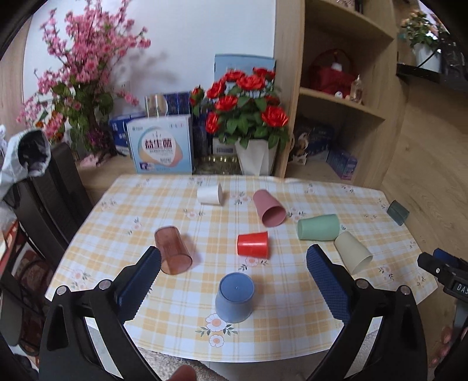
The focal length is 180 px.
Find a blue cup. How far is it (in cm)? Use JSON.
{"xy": [234, 304], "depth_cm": 23.0}
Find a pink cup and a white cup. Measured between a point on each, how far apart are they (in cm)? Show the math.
Pink cup: at (273, 219), depth ≈ 51.0 cm
White cup: at (207, 195), depth ≈ 53.0 cm
Gap across the image ≈ 20.6 cm
Depth gap = 53.0 - 51.0 = 2.0 cm
Total distance = √(gap across the image² + depth gap²) = √(20.6² + 2.0²) = 20.7 cm
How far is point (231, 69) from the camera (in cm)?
67.8
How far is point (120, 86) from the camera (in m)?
0.758
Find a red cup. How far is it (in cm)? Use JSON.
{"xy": [254, 243], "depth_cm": 38.2}
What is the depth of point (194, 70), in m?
0.743
